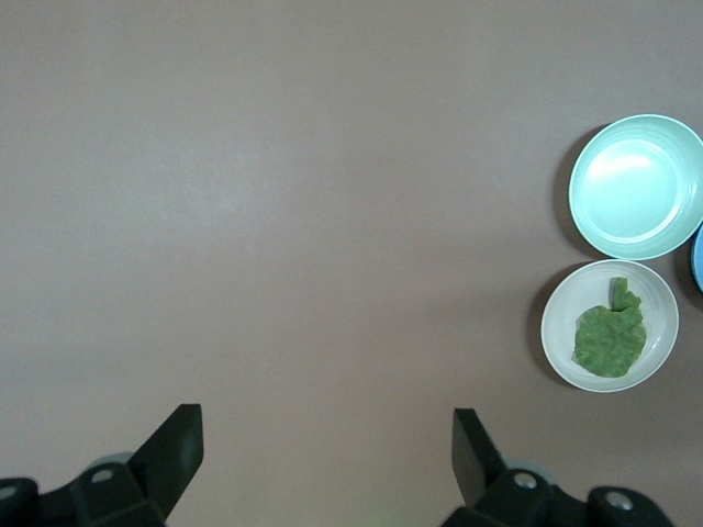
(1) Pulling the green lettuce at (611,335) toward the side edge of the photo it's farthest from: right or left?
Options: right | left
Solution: left
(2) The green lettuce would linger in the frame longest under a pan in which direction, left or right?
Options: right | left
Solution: right
